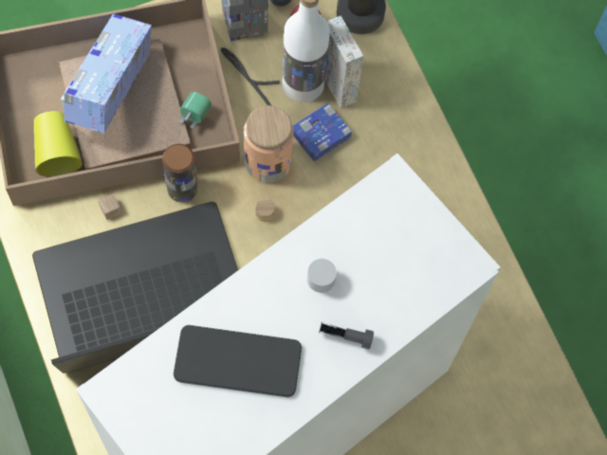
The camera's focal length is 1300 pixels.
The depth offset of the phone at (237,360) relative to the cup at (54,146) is -0.56 m.
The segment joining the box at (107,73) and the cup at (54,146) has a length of 0.15 m.
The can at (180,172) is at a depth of 2.14 m.
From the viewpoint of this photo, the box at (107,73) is 2.20 m away.
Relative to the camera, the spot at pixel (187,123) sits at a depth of 2.32 m.
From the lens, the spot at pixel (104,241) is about 2.22 m away.
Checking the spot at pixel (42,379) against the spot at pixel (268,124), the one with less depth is the spot at pixel (268,124).
